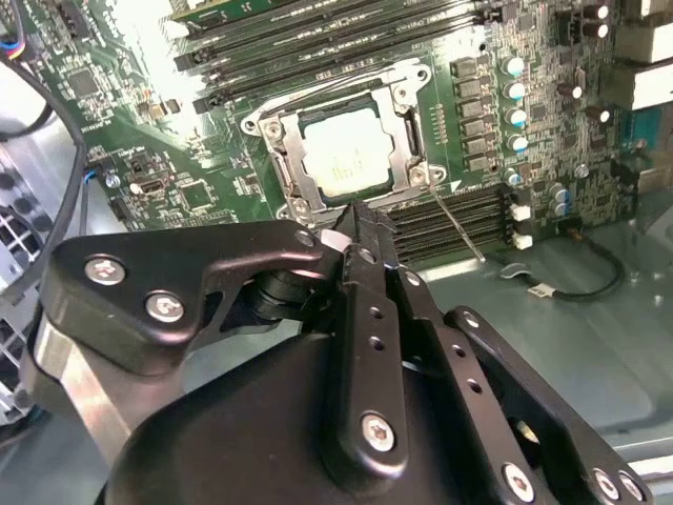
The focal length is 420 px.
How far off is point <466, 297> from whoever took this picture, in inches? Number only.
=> 9.8
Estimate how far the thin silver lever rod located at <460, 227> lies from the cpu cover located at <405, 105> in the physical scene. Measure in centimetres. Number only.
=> 8.3
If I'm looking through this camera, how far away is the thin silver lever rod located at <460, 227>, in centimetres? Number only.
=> 25.6
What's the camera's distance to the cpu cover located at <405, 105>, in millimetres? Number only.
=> 219
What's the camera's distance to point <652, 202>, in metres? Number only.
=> 0.237
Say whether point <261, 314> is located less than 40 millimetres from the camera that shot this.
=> no
